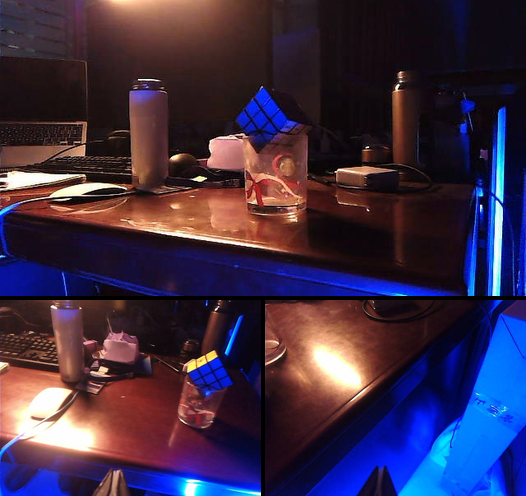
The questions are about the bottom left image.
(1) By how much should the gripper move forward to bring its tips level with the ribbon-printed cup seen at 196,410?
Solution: That'd be 23.6 cm.
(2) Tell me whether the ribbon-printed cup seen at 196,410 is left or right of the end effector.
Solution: Right, I think.
